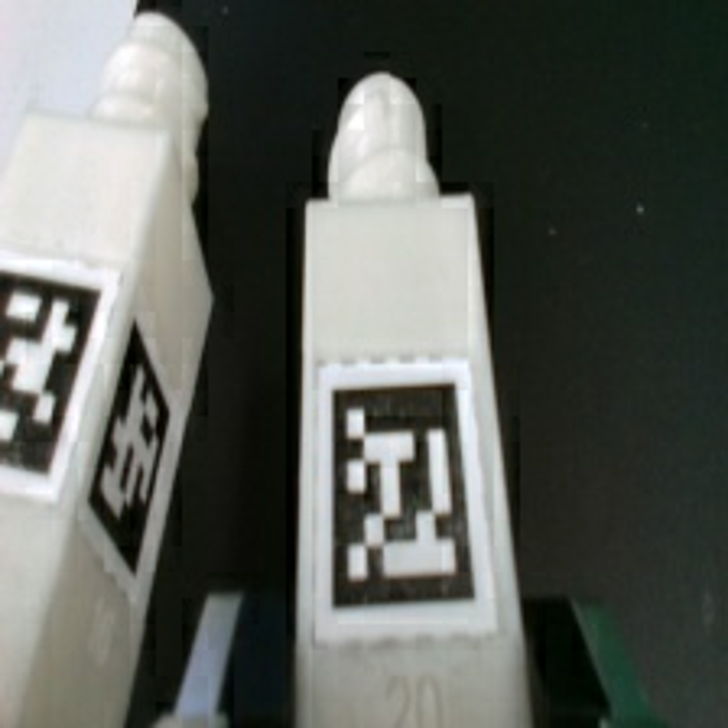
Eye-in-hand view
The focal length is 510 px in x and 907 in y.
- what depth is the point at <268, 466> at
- Roughly 10.8 cm
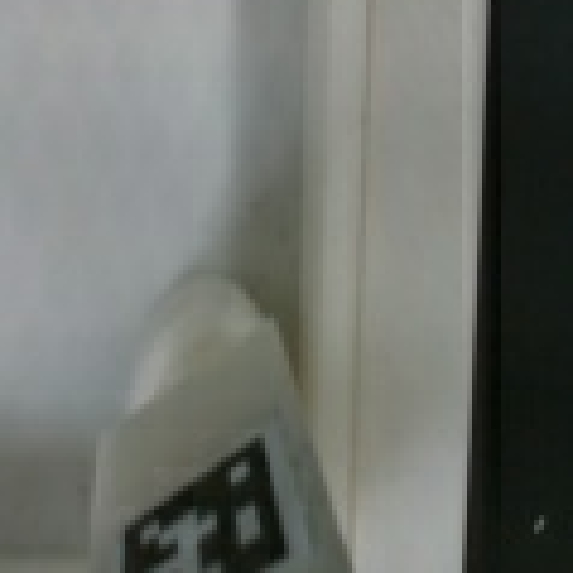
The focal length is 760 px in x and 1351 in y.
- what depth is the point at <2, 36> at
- Roughly 15.5 cm
